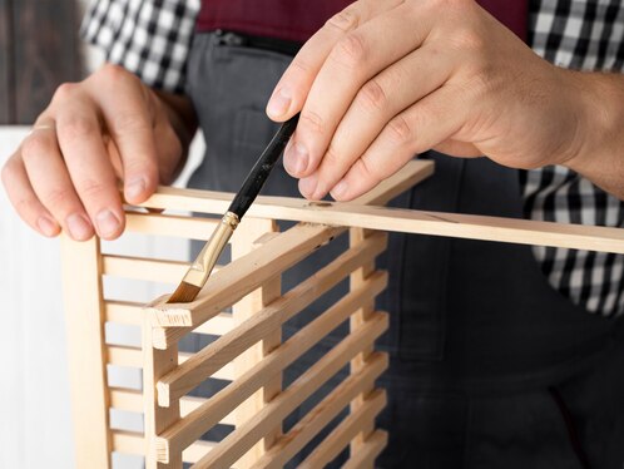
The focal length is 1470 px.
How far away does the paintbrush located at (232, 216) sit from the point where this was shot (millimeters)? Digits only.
685
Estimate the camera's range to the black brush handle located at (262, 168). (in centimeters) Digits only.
70.4
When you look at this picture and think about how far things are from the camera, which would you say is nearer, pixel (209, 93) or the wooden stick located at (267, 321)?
wooden stick located at (267, 321)
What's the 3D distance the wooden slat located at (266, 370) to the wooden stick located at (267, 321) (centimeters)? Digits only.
2.5
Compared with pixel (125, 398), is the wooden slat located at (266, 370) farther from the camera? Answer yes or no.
no
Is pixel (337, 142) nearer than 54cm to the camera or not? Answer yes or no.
no
